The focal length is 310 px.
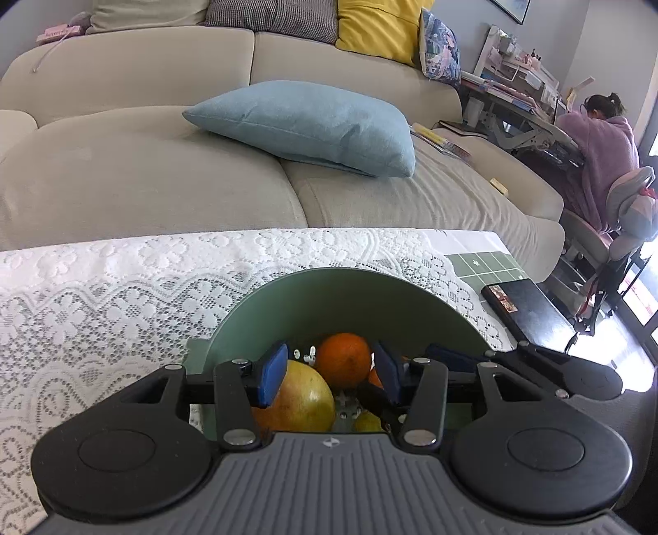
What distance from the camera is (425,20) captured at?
0.917m

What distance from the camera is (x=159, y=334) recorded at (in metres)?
0.233

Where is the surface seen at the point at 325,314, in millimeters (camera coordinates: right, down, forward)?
(-4, 30, 238)

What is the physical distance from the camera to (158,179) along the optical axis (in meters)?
0.402

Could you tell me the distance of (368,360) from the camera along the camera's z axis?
0.759 ft

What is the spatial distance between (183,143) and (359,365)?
50.7cm

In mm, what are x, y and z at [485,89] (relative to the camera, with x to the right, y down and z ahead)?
(724, -865, 1103)

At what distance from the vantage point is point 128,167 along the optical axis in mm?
401

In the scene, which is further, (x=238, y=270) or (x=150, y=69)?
(x=150, y=69)

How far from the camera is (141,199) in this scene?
1.190 feet

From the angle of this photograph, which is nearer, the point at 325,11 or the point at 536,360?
the point at 536,360

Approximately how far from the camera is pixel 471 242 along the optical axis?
0.520 metres

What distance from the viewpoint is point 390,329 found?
0.817ft

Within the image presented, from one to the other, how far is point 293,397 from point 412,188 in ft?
1.781

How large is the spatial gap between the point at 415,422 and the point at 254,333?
0.473 feet

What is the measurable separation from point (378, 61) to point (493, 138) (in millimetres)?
720

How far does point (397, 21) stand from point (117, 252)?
1.284 metres

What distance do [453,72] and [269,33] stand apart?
0.827 metres

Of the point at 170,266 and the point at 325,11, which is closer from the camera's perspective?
the point at 170,266

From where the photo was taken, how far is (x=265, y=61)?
0.833 m

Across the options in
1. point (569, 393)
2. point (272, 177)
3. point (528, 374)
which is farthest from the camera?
point (272, 177)

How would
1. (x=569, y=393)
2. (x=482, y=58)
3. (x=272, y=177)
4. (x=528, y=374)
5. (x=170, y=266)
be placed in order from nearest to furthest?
(x=569, y=393) < (x=528, y=374) < (x=170, y=266) < (x=272, y=177) < (x=482, y=58)

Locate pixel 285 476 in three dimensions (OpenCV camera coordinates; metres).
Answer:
(-0.008, 0.037, 0.047)
